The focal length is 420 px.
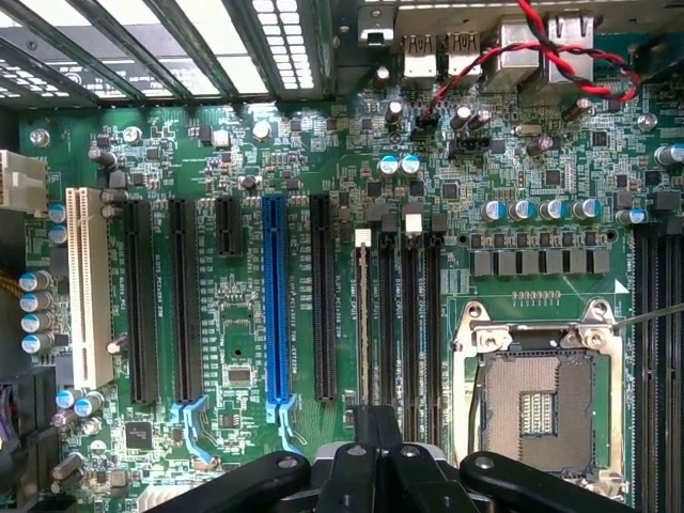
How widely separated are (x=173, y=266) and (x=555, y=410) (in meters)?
0.18

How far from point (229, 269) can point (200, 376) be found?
51 mm

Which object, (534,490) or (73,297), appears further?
(73,297)

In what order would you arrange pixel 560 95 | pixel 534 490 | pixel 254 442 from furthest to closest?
pixel 254 442
pixel 560 95
pixel 534 490

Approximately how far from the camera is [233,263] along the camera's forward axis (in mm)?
190

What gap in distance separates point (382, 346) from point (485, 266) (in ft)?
0.19

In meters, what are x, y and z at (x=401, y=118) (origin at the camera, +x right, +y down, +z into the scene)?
(0.027, -0.063, 0.186)

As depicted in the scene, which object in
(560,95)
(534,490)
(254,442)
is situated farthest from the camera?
(254,442)

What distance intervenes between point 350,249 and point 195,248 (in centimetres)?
6.9

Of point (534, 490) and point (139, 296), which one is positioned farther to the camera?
point (139, 296)

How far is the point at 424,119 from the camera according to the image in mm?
170

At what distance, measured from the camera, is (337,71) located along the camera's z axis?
17.9cm

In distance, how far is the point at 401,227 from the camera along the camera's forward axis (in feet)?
0.61

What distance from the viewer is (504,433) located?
7.42 inches

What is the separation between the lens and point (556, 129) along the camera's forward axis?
186mm

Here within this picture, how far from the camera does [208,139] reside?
7.37 inches

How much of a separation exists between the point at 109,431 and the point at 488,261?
7.45 inches

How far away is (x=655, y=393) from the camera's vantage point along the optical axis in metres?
0.19

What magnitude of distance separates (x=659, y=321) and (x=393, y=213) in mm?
129

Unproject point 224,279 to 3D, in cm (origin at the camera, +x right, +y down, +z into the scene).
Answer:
(-5.3, 0.8, 19.0)

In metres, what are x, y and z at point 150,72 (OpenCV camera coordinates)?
(-0.071, -0.071, 0.155)

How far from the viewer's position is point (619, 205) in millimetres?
184
